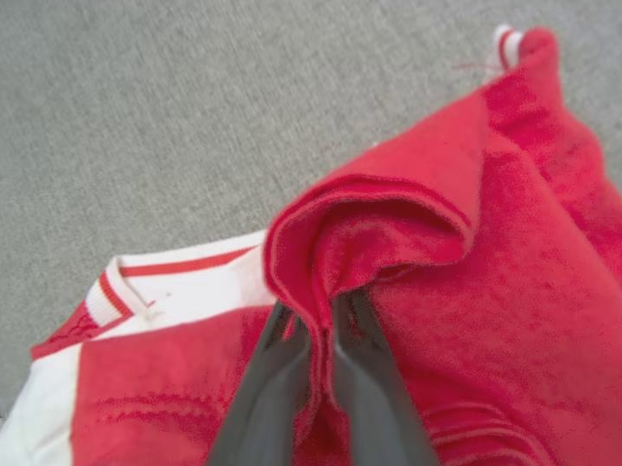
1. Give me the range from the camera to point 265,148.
Looks like 5.3 in.
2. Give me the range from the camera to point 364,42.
Looks like 5.4 in.
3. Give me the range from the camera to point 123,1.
Looks like 6.2 in.
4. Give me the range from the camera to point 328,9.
Looks like 5.6 in.
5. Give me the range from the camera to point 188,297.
Looks like 4.8 in.
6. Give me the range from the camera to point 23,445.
Looks like 4.2 in.
